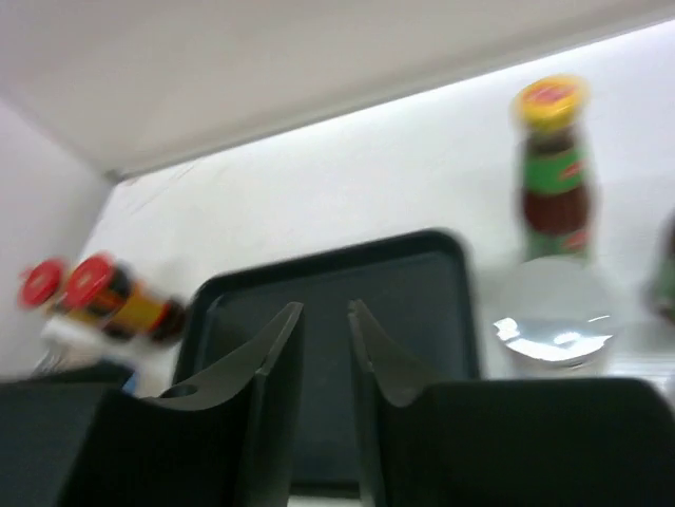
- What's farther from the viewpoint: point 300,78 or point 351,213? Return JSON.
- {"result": "point 300,78"}
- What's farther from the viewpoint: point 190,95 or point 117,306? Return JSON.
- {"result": "point 190,95"}
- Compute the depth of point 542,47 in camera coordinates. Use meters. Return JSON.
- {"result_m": 0.517}
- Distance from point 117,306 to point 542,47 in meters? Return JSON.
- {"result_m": 0.598}
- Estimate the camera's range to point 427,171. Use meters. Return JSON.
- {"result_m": 0.491}
